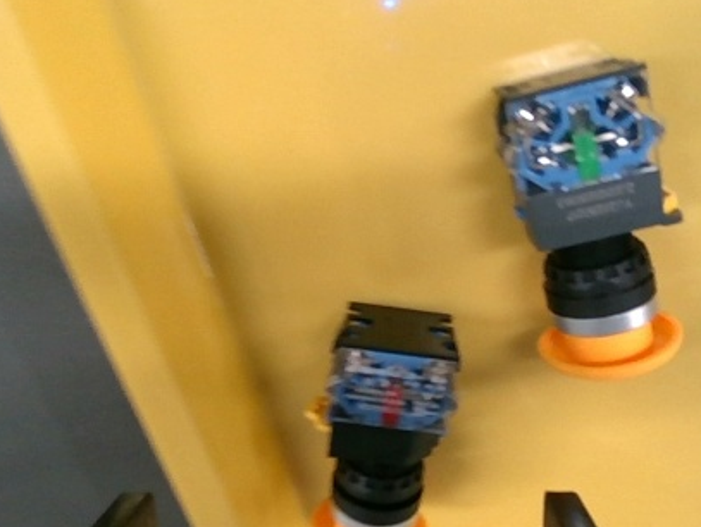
**Question:** So which is further, the spot at column 231, row 383 or the spot at column 410, row 97?
**Answer:** The spot at column 231, row 383.

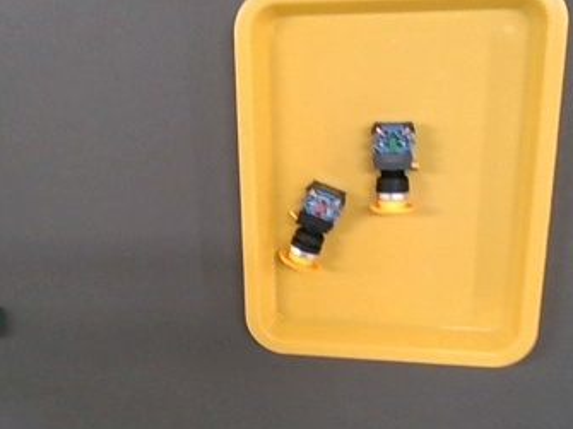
**Question:** So which is further, the spot at column 127, row 419 or the spot at column 425, row 19?
**Answer:** The spot at column 127, row 419.

